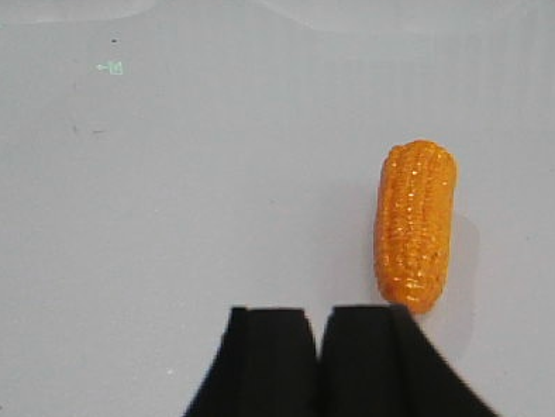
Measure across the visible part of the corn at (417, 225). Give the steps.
True span ≈ 3.9 cm
Edge pixels: (376, 222), (449, 228)
Apparent span = sqrt((449 - 376)^2 + (228 - 222)^2) = 73 px
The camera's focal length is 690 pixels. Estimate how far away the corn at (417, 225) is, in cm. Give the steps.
Depth = focal length * true span / apparent span = 690 * 3.9 / 73 = 36.9 cm
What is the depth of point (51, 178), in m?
0.498
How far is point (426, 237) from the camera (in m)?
0.358
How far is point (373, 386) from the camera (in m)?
0.094
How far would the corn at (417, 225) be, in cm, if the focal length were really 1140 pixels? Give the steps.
Depth = focal length * true span / apparent span = 1140 * 3.9 / 73 = 60.9 cm
